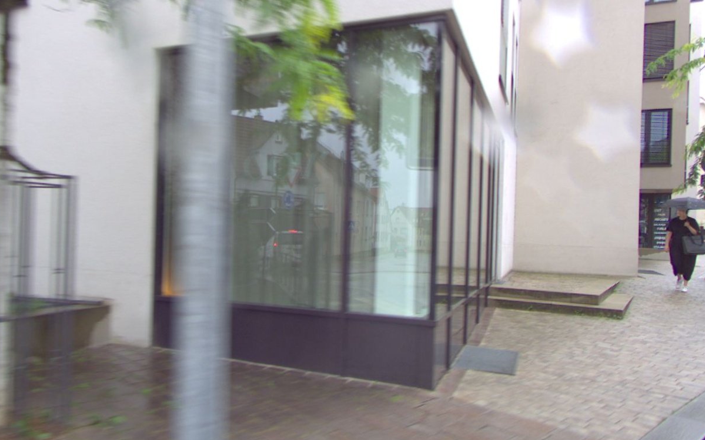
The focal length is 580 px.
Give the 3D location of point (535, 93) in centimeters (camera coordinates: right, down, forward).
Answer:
(479, -325, 1651)

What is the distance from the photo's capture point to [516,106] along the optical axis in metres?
15.1

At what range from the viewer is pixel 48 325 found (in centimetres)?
540

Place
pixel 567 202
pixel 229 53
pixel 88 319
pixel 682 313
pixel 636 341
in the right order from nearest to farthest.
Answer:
pixel 229 53 < pixel 88 319 < pixel 636 341 < pixel 682 313 < pixel 567 202

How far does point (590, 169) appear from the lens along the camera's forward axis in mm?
16102

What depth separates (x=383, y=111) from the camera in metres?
5.85

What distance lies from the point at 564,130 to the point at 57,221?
44.0 ft

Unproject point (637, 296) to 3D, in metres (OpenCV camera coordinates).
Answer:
(5.24, 1.40, 11.78)

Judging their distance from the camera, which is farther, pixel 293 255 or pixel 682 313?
pixel 682 313

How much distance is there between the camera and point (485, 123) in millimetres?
8884

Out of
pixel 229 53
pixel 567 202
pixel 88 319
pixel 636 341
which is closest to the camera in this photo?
pixel 229 53

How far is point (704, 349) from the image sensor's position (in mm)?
7709

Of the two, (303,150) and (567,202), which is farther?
(567,202)

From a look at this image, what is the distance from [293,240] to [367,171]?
1056 millimetres

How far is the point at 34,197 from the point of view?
6.75 m

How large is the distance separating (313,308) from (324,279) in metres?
0.48

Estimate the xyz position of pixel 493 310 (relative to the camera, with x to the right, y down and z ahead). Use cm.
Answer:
(224, 142, 988)

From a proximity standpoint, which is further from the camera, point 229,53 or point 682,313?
point 682,313

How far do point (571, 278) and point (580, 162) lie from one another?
13.2 ft

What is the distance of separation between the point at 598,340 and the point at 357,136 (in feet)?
14.0

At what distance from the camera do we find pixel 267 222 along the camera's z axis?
6345mm

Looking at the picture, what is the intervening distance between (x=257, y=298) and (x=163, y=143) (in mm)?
1955

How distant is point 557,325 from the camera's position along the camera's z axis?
8787 mm
